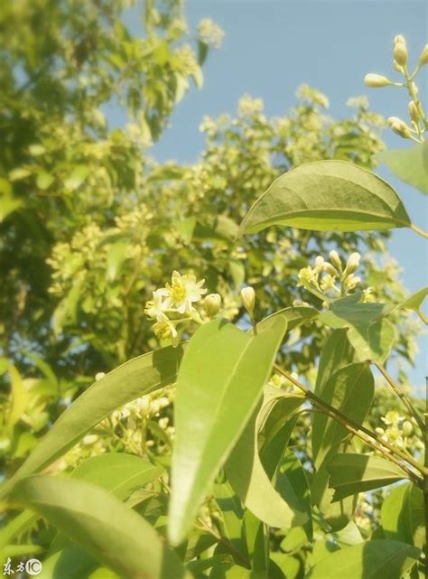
The green leaf @ column 215, row 407 has a depth from the camera of 20 cm.
The z-distance from the camera to the brown stem @ column 402, row 396 is 28 cm.
Comparing the surface at column 63, row 489 with the surface at column 273, row 198, the object at greater depth is the surface at column 273, row 198.
The distance from the camera to the surface at column 342, row 393 is 28 cm.
The camera sees the surface at column 383, row 471 at a depth of 28 cm.
